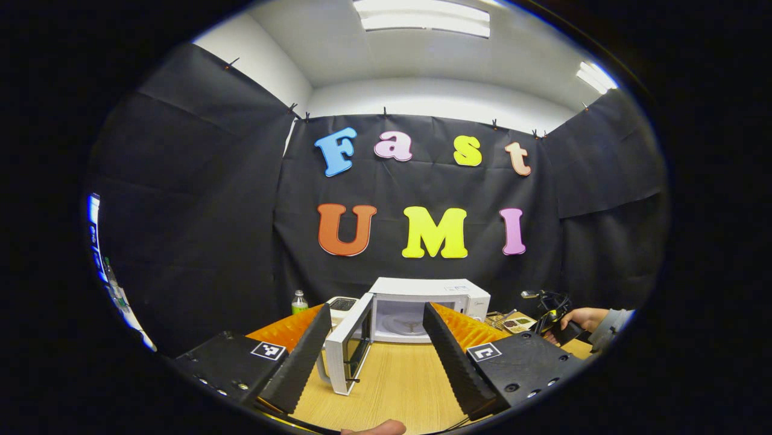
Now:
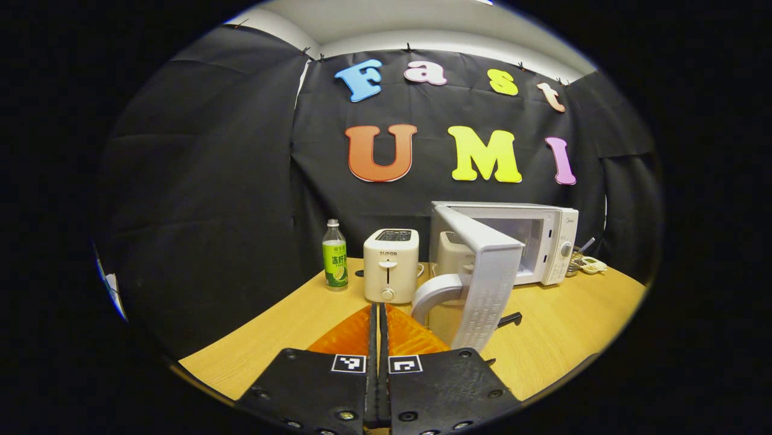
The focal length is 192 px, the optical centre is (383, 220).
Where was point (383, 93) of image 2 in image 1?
[353, 169]
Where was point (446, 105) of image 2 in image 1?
[406, 184]
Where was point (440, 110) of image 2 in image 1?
[400, 189]
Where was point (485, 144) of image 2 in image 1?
[436, 223]
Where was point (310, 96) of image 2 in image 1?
[292, 164]
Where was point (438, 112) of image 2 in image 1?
[398, 192]
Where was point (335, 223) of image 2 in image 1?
[300, 293]
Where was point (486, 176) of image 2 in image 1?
[433, 254]
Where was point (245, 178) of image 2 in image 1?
[236, 241]
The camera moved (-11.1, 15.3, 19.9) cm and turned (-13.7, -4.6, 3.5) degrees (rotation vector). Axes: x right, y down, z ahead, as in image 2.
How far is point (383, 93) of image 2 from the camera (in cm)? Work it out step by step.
In image 1: (353, 169)
Lens distortion: too large to triangulate
Estimated depth ≈ 74.0 cm
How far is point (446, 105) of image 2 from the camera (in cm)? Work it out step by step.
In image 1: (406, 184)
Lens distortion: too large to triangulate
Estimated depth ≈ 71.6 cm
